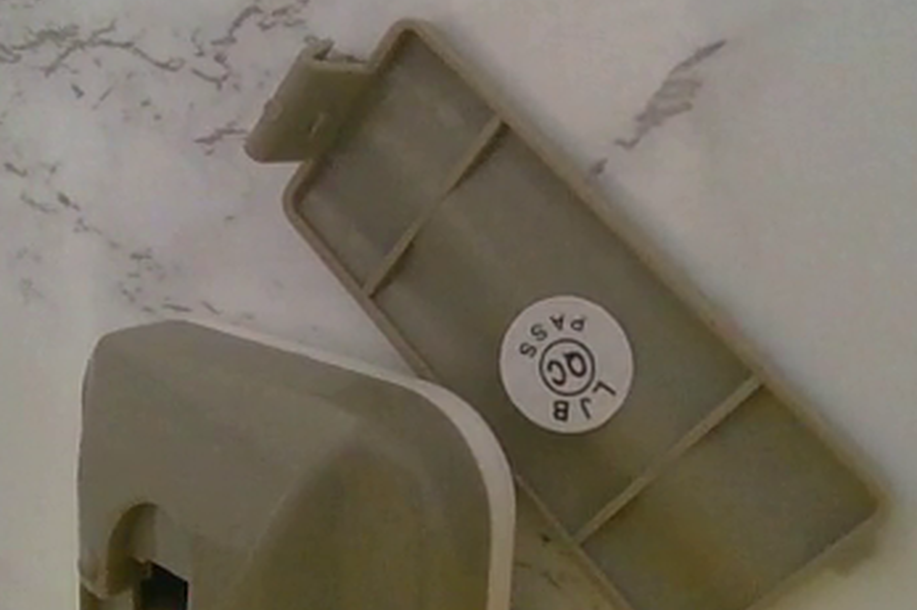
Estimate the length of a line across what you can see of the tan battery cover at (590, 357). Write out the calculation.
Real size ≈ 6.1 cm
Opposite edges: (327, 46), (786, 588)
Size in pixels = √((786 − 327)² + (588 − 46)²) = 710 px
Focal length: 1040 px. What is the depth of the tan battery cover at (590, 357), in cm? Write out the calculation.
Distance from the camera = focal length × real size ÷ size in pixels = 1040 × 6.1 ÷ 710 = 8.9 cm
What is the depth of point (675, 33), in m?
0.079
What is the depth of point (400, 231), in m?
0.096
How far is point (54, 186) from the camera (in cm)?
12.9
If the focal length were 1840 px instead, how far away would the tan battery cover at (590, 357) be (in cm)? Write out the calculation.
Distance from the camera = focal length × real size ÷ size in pixels = 1840 × 6.1 ÷ 710 = 15.8 cm
